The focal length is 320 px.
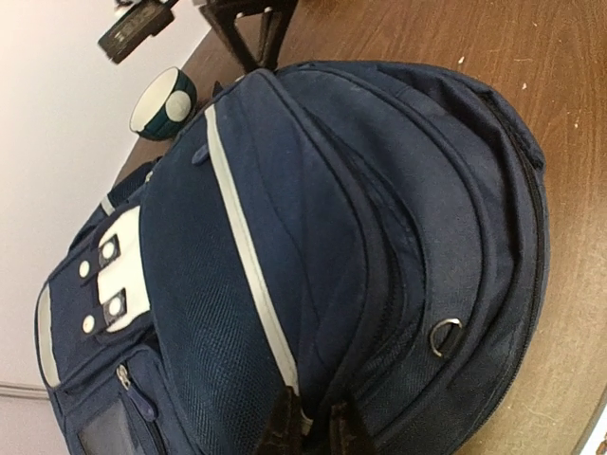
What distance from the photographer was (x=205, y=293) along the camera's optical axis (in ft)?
0.450

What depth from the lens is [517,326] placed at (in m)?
0.106

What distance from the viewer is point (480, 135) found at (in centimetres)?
13.2

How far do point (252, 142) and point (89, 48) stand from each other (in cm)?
53.5

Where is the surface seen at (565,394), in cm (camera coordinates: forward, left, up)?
(13.6, -15.5, -9.6)

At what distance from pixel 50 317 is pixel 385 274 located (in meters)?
0.297

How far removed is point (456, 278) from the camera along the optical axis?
0.349 feet

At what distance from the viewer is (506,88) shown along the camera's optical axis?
8.31 inches

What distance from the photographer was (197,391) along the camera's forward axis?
0.400ft

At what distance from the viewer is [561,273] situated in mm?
160

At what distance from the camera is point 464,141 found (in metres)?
0.129

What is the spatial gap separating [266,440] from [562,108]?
0.920 ft

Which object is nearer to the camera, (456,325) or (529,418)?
(456,325)

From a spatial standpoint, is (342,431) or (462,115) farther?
(462,115)

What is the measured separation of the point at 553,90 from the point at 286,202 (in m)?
0.239

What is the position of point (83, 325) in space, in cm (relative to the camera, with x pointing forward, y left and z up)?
(20.4, 18.2, -7.1)

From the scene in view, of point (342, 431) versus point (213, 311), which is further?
point (213, 311)

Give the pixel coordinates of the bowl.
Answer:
[163, 102]
